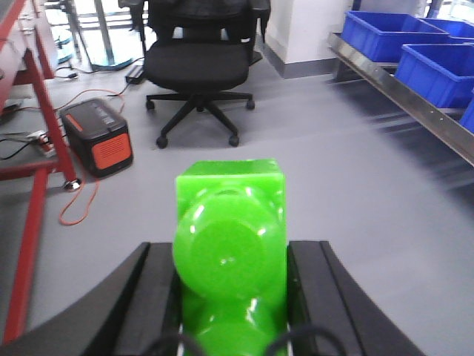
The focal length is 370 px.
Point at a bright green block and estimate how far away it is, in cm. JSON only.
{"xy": [229, 248], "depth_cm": 9.1}
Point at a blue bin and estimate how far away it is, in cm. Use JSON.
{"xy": [378, 33], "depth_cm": 183.4}
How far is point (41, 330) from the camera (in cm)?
7.5
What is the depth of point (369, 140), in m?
1.979
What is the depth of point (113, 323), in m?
0.078
